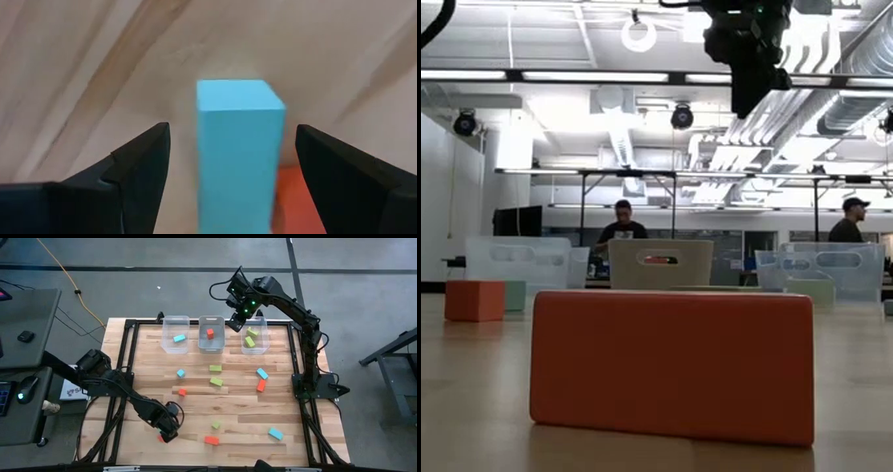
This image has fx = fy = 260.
Depth to the upright light blue block at 239,149, please.
Answer: 8.8 centimeters
